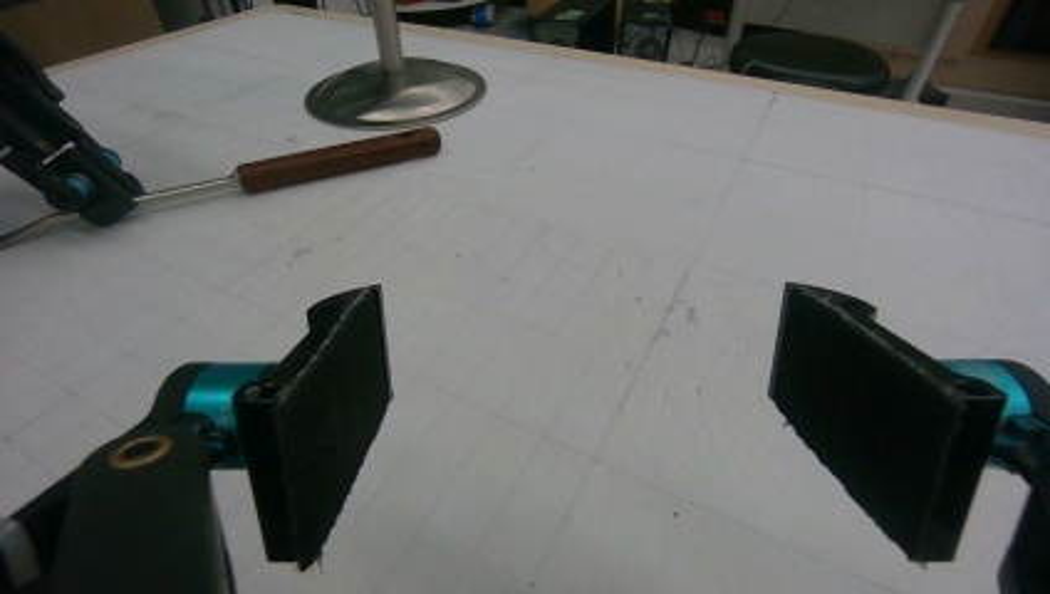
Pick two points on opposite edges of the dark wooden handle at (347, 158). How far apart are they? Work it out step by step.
Real span ≈ 12.4 cm
Endpoints: (240, 180), (439, 140)
Span in pixels = √((439 − 240)² + (180 − 140)²) = 203 px
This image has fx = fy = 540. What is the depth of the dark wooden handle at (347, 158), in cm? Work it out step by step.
Depth = focal length × real span ÷ span in pixels = 540 × 12.4 ÷ 203 = 33.0 cm
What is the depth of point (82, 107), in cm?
43.3
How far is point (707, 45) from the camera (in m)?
2.27
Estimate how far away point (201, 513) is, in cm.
5.0
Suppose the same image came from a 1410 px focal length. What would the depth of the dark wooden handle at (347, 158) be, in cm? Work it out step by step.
Depth = focal length × real span ÷ span in pixels = 1410 × 12.4 ÷ 203 = 86.1 cm
